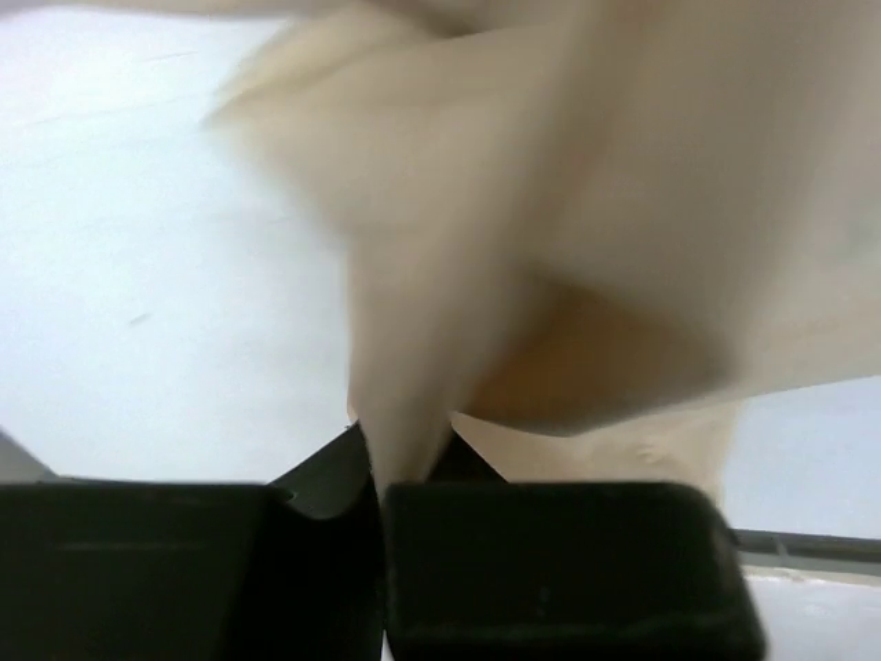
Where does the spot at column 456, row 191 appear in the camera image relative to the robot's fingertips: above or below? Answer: In the camera image, the spot at column 456, row 191 is above the robot's fingertips.
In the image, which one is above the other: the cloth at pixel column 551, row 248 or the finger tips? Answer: In the image, the cloth at pixel column 551, row 248 is above the finger tips.
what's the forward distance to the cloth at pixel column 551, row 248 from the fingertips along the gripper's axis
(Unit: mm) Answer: Roughly 35 mm ahead of the tips.
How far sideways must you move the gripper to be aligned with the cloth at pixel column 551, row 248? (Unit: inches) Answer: It comes to 1.6 in to the right.
